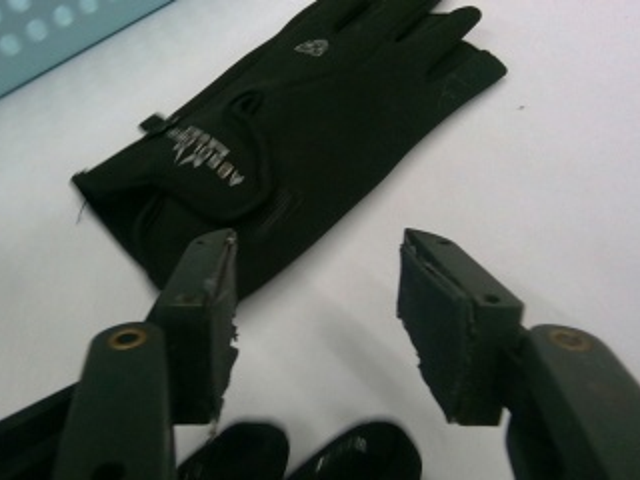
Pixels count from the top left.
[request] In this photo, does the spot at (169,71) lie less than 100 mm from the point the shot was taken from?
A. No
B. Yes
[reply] A
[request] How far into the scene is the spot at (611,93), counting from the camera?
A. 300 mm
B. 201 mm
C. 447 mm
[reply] B
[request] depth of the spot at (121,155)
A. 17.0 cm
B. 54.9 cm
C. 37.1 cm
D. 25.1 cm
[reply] A
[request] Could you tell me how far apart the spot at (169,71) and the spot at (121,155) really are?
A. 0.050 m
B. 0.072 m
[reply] B
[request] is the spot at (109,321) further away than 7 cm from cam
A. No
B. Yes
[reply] B
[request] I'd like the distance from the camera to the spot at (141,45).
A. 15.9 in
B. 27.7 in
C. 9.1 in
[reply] C
